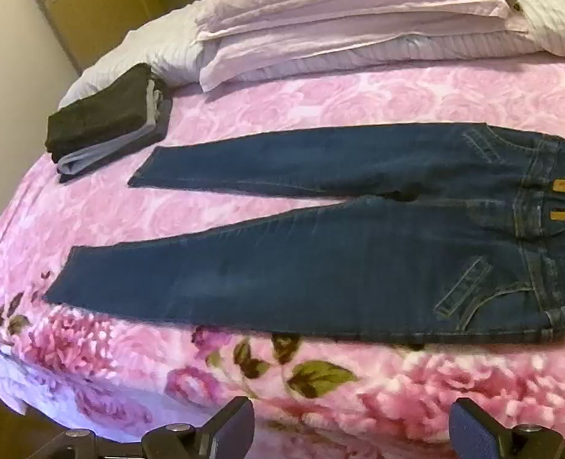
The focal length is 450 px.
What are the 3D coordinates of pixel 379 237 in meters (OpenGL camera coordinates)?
(0.128, -0.010, -0.600)

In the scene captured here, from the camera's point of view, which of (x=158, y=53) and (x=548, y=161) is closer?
(x=548, y=161)

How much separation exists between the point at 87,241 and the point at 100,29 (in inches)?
73.01

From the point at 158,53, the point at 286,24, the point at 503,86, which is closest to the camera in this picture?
the point at 503,86

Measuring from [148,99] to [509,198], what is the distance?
0.904 meters

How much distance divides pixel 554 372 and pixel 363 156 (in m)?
0.475

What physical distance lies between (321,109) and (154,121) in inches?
16.99

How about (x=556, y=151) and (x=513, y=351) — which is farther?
(x=556, y=151)

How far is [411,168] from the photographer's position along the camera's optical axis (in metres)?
0.651

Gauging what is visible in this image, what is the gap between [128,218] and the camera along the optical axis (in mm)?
889

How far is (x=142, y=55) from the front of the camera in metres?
1.227

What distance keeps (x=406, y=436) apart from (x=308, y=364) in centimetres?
14.4

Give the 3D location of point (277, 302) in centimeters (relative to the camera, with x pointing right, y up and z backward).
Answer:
(-0.6, -9.4, -58.5)

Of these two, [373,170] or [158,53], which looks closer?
[373,170]

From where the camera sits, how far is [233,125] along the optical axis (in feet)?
3.320

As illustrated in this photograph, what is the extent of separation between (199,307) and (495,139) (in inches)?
20.72

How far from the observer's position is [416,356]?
476mm

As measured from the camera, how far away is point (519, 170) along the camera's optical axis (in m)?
0.603

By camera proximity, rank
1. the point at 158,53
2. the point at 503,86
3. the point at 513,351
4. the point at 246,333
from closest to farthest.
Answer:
the point at 513,351, the point at 246,333, the point at 503,86, the point at 158,53

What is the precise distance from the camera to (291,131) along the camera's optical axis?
2.946ft

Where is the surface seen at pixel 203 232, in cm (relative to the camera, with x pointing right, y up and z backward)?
(-13.0, -0.3, -74.2)

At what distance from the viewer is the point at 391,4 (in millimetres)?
863

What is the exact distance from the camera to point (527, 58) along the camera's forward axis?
846 millimetres
